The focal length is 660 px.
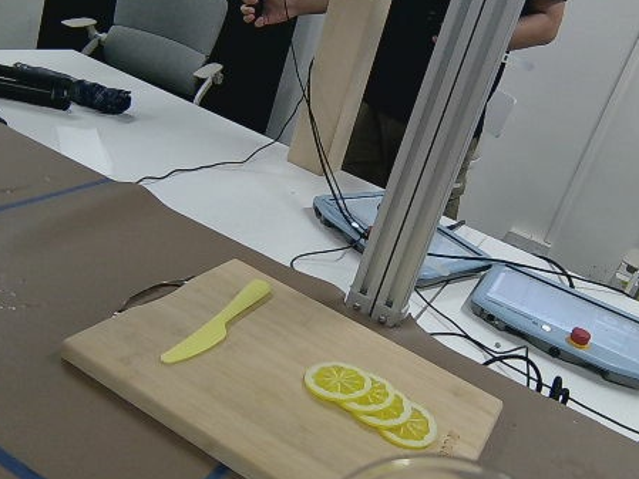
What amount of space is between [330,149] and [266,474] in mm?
1006

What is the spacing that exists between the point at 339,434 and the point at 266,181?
32.82 inches

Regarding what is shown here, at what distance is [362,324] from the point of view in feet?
2.31

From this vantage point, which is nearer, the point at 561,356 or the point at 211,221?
the point at 561,356

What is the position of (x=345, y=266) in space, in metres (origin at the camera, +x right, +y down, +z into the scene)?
(0.042, 0.044, 1.061)

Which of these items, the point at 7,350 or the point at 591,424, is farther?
the point at 591,424

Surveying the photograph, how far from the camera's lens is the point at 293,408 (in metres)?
0.55

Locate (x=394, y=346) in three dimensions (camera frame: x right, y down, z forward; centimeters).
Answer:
(7.7, 10.9, 66.9)

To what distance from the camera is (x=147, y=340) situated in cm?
57.7

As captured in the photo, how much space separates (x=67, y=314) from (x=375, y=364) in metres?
0.28

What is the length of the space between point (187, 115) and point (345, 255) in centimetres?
64.4

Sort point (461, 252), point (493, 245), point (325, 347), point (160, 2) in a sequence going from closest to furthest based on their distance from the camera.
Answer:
point (325, 347)
point (461, 252)
point (493, 245)
point (160, 2)

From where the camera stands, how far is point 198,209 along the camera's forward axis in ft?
3.66

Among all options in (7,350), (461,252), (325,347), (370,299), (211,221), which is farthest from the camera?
(461,252)

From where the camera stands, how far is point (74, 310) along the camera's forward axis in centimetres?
61.8

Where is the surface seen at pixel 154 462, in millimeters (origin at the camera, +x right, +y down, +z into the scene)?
(-118, 160, 485)

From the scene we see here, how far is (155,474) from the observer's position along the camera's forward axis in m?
0.48

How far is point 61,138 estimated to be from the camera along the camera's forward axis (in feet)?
3.99

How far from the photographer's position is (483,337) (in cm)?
97.8

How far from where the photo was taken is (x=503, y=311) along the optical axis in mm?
1011

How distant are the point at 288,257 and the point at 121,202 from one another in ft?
0.98

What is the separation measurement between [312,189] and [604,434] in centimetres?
80.7

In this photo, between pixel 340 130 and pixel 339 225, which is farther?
pixel 340 130
